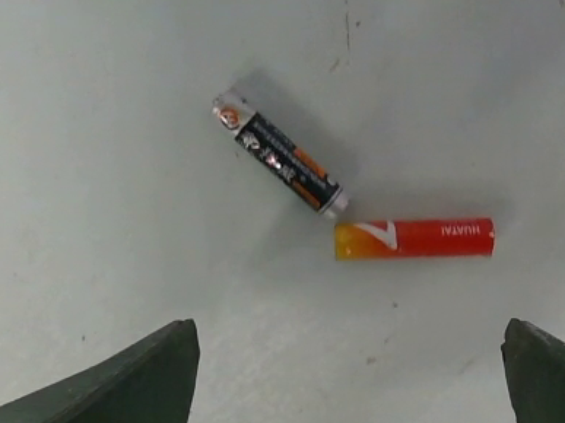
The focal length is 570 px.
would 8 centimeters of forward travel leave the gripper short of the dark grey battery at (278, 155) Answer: nope
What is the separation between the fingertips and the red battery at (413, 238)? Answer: 2.9 centimeters.
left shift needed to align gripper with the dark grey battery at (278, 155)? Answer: yep
